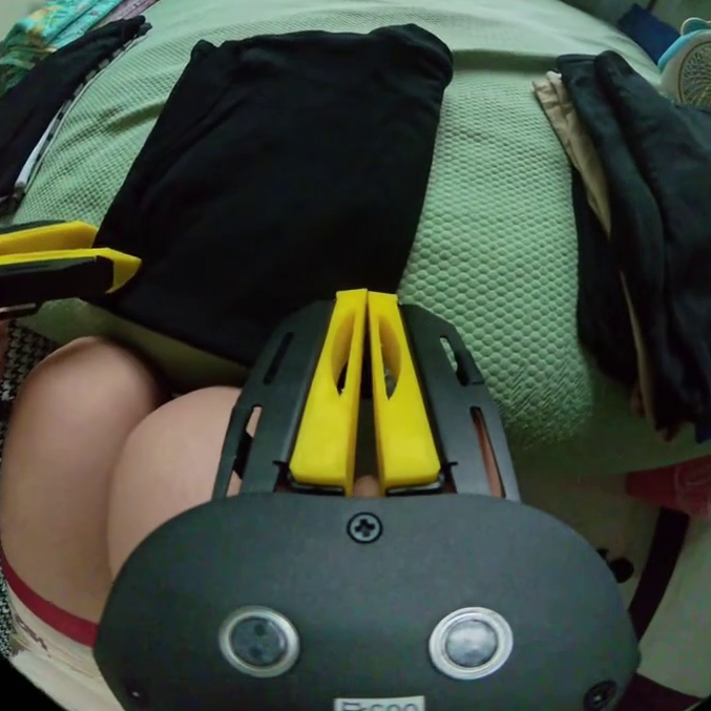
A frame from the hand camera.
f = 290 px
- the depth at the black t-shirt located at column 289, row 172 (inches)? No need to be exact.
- 7 inches
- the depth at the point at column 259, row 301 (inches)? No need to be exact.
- 7 inches
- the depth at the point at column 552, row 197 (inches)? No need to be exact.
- 7 inches
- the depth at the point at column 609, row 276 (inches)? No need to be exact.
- 6 inches
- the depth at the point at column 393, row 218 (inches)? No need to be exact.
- 7 inches
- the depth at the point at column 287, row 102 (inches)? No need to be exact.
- 7 inches
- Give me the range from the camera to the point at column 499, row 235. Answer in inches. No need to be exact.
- 7 inches
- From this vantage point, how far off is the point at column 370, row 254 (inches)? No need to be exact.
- 7 inches
